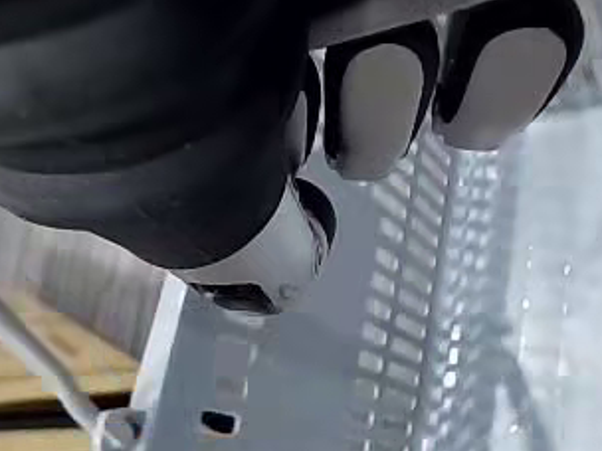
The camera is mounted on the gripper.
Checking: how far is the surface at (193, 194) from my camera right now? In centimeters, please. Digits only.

6.9

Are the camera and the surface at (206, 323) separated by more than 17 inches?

No

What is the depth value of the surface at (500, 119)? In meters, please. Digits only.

0.106

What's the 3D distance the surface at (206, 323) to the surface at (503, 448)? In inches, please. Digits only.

7.0

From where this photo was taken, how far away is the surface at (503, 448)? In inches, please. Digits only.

11.4

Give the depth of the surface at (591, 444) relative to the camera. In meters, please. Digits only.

0.273

